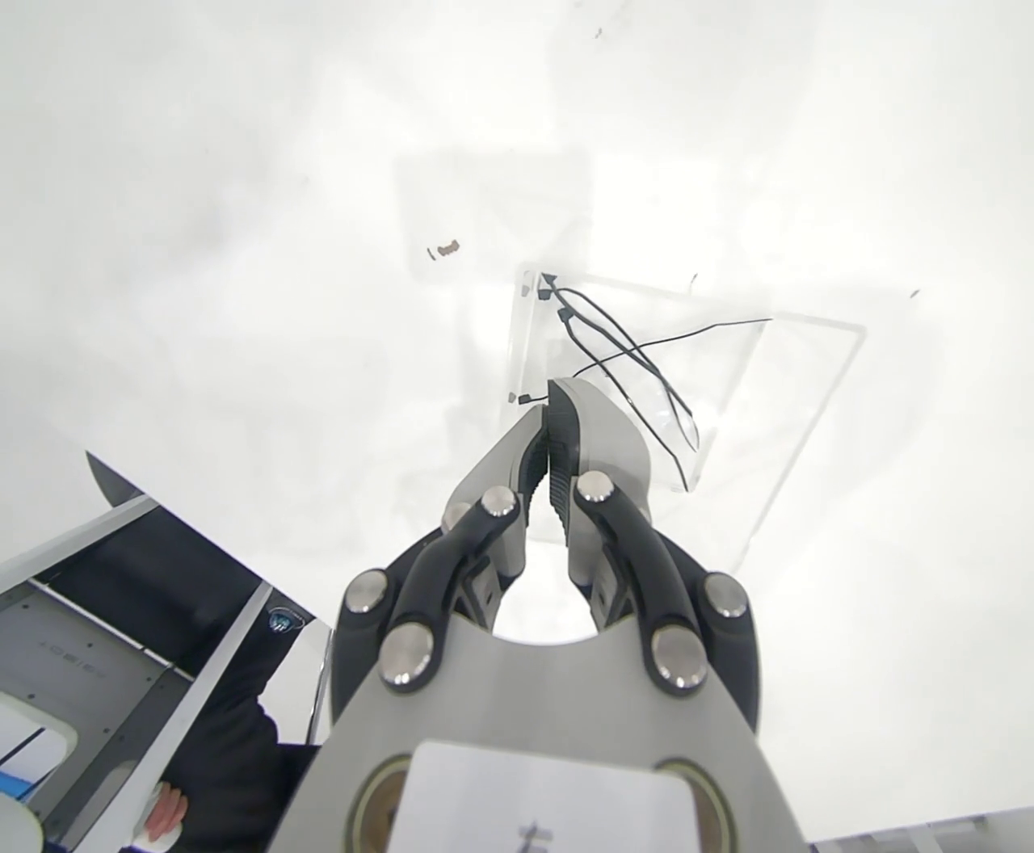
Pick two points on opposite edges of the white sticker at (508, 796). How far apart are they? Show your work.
Actual size ≈ 3.5 cm
Opposite edges: (402, 796), (691, 796)
Size in pixels = 691 - 402 = 289 px
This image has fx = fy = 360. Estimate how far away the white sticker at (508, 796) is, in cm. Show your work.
Depth = focal length * actual size / size in pixels = 360 * 3.5 / 289 = 4.4 cm
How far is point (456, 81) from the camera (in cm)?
11.4
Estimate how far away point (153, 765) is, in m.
0.313
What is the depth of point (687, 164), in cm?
11.9
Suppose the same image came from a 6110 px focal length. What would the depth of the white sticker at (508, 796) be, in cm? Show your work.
Depth = focal length * actual size / size in pixels = 6110 * 3.5 / 289 = 74.0 cm
